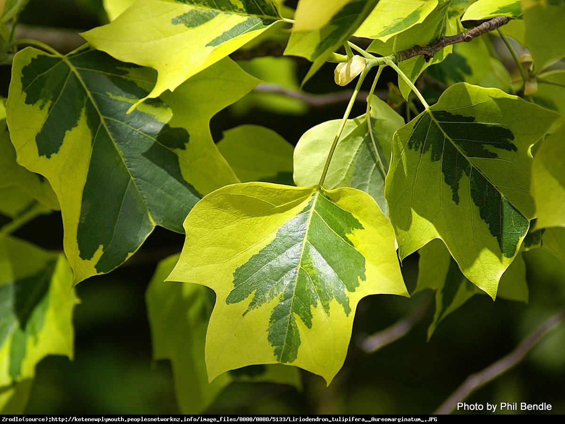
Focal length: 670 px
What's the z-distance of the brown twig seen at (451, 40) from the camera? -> It's about 34.2 cm away.
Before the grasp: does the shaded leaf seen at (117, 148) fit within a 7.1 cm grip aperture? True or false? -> False.
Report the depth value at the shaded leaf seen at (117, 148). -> 36.3 cm, roughly.
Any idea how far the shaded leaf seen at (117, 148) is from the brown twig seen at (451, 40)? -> It's about 18.4 cm.
